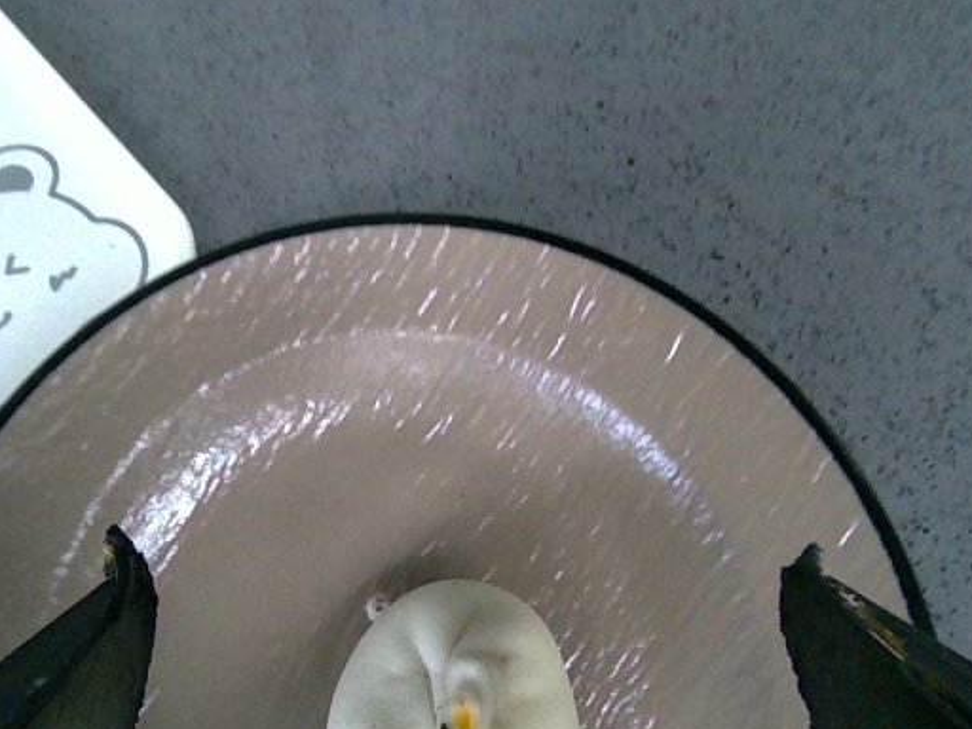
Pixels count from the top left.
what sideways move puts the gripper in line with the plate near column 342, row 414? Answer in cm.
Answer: 2.1 centimetres to the left.
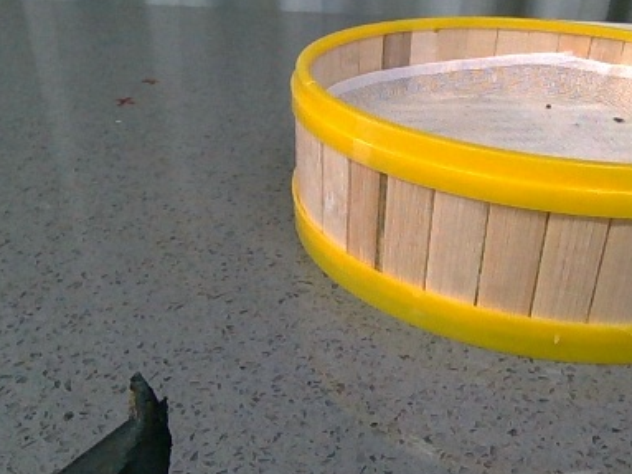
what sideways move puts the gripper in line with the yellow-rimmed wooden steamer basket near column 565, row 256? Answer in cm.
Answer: 4.7 centimetres to the right.
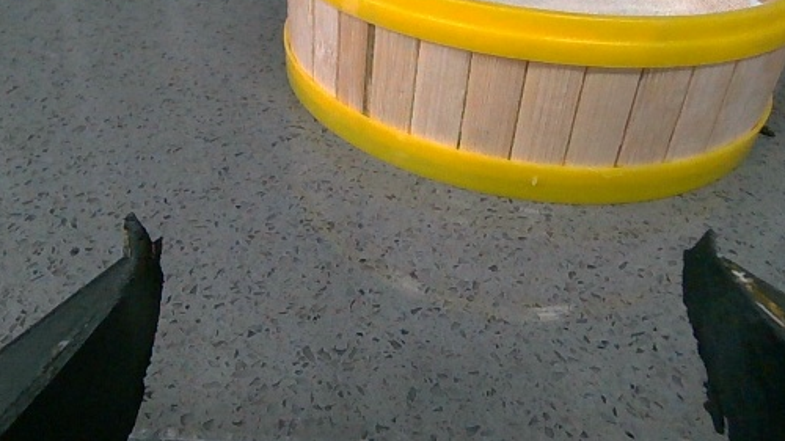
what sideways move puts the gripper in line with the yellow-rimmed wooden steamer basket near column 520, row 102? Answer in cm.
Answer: 4.2 centimetres to the right.
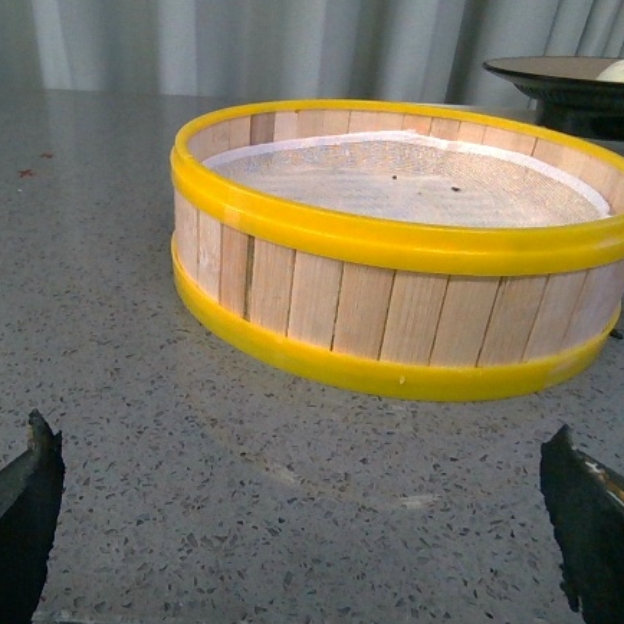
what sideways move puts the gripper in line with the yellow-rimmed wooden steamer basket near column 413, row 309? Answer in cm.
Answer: 4.9 centimetres to the right.
